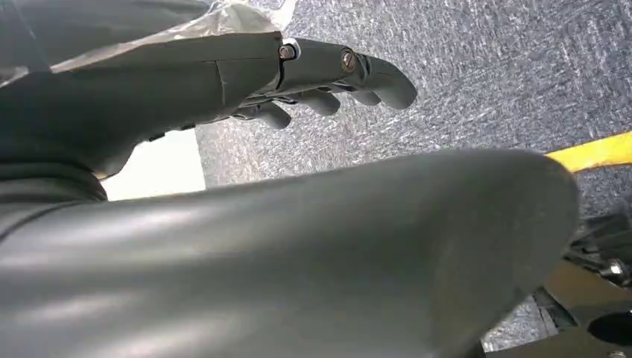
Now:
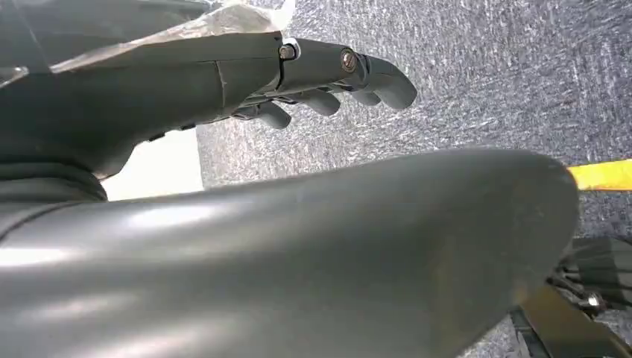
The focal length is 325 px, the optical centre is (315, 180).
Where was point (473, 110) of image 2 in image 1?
[470, 103]
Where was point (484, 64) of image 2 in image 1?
[475, 57]
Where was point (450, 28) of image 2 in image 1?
[437, 28]
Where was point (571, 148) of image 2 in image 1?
[572, 128]
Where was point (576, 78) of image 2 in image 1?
[567, 58]
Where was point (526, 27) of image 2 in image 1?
[511, 16]
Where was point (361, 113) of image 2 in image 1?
[360, 121]
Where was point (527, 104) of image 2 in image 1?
[522, 90]
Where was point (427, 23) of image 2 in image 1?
[414, 26]
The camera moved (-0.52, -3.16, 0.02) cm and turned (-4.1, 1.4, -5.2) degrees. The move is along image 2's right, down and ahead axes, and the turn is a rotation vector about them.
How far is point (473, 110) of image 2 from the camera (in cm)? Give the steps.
In image 1: (470, 103)
Lens distortion: small
Without the rotation = (470, 103) rotated by (4.1, -1.4, 5.2) degrees = (470, 93)
Parallax in y = 93 - 110 = -17 px
Pixels from centre = 93 - 180 = -87 px
Depth = (focal length × move down - pixels from centre × move ahead) / parallax = (325 × (-3.16) - (-87) × 0.02) / (-17) = (-1027 - (-1.74)) / (-17) = -1025.26 / (-17) = 60.3 cm
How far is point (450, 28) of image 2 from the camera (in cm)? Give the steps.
In image 1: (437, 28)
Lens distortion: small
Without the rotation = (437, 28) rotated by (4.1, -1.4, 5.2) degrees = (447, 12)
Parallax in y = 12 - 28 = -16 px
Pixels from centre = 12 - 180 = -168 px
Depth = (focal length × move down - pixels from centre × move ahead) / parallax = (325 × (-3.16) - (-168) × 0.02) / (-16) = (-1027 - (-3.36)) / (-16) = -1023.64 / (-16) = 64.0 cm
